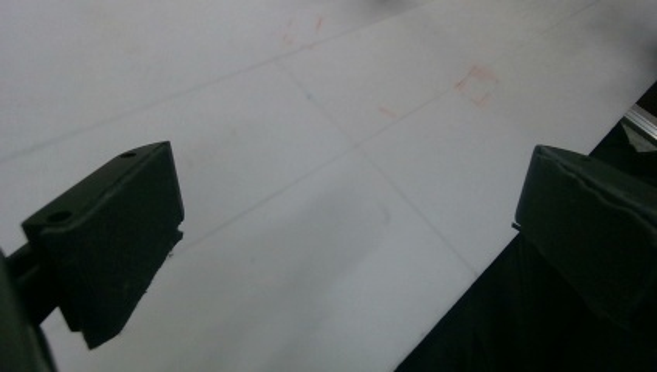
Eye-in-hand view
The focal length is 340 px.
Input: Depth of the surface at (135,165) from the viewer? Report lengths in centimetres. Roughly is fine. Say it as you would aloud.
Output: Seven centimetres.
Input: Depth of the surface at (14,169) from the viewer? Report lengths in centimetres. Roughly is fine. Say it as you would aloud.
Output: Seventeen centimetres.
Input: Depth of the surface at (165,115) from the viewer? Report lengths in centimetres. Roughly is fine. Say it as you would aloud.
Output: Twenty centimetres.
Input: Depth of the surface at (552,251) from the viewer? Report lengths in centimetres. Roughly is fine. Say it as you would aloud.
Output: Eight centimetres.
Input: Depth of the surface at (99,28) from the viewer? Report lengths in centimetres. Roughly is fine. Say it as you would aloud.
Output: Twenty-two centimetres.
Input: Depth of the surface at (315,98) from the viewer? Report lengths in centimetres. Roughly is fine. Say it as you would aloud.
Output: Twenty-four centimetres.
Input: Depth of the surface at (420,171) from the viewer? Report lengths in centimetres. Roughly is fine. Say it as you would aloud.
Output: Twenty-two centimetres.
